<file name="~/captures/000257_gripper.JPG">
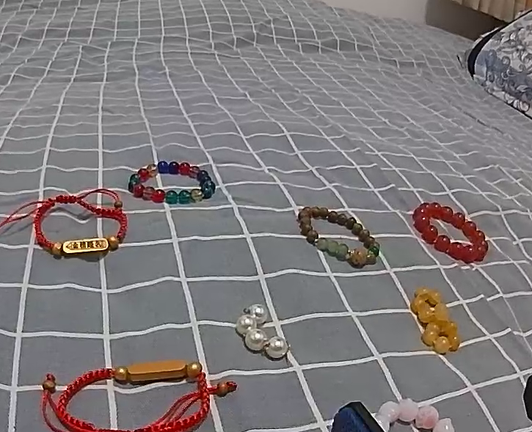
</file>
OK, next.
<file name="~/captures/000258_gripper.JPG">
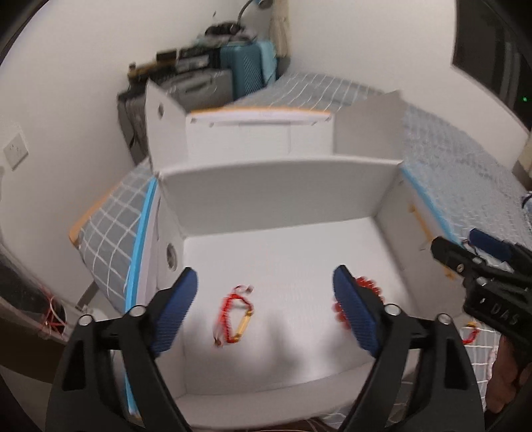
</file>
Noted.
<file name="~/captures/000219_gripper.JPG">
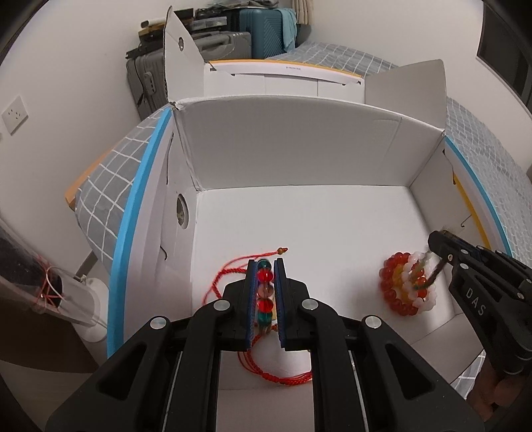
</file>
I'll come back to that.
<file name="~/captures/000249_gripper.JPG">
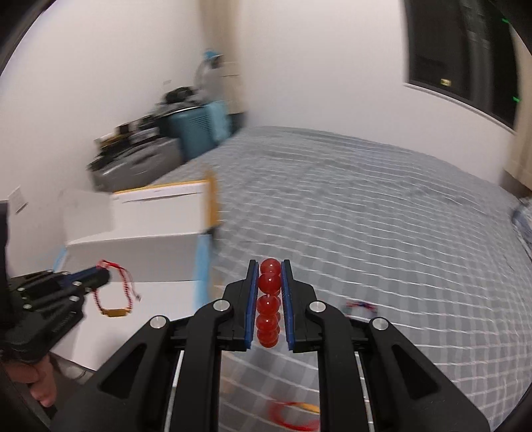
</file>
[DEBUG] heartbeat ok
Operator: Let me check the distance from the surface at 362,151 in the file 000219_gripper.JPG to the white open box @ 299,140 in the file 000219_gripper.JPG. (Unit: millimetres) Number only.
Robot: 81
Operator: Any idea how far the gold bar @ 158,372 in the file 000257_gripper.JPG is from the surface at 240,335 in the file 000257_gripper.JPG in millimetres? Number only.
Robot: 53
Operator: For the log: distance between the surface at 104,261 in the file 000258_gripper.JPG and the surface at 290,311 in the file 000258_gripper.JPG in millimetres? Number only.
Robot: 313
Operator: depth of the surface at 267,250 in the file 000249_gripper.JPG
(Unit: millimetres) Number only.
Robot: 445
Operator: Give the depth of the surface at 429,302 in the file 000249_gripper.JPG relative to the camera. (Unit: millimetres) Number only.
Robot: 301
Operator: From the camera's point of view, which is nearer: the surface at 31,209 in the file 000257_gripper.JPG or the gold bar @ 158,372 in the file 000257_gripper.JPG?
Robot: gold bar @ 158,372 in the file 000257_gripper.JPG
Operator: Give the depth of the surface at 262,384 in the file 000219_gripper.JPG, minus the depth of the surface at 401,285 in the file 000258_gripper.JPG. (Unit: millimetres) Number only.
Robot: -114
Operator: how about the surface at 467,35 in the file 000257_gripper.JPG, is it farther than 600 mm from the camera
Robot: yes
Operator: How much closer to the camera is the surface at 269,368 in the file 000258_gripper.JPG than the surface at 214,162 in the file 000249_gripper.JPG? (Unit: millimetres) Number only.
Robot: 701
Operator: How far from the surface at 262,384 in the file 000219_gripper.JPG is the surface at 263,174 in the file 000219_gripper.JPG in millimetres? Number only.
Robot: 222
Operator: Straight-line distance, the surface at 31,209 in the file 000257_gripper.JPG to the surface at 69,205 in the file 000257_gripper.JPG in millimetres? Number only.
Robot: 30
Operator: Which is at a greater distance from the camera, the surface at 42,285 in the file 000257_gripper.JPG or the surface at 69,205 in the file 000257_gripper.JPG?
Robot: surface at 69,205 in the file 000257_gripper.JPG
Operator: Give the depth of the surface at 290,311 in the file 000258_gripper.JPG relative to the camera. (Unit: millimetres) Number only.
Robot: 236
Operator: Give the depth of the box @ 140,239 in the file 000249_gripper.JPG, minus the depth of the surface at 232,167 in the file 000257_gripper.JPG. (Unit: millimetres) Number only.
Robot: -102
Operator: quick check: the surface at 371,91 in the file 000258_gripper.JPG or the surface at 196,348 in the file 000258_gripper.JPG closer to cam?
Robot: surface at 196,348 in the file 000258_gripper.JPG
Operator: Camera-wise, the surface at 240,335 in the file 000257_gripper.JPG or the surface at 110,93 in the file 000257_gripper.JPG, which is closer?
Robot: surface at 240,335 in the file 000257_gripper.JPG
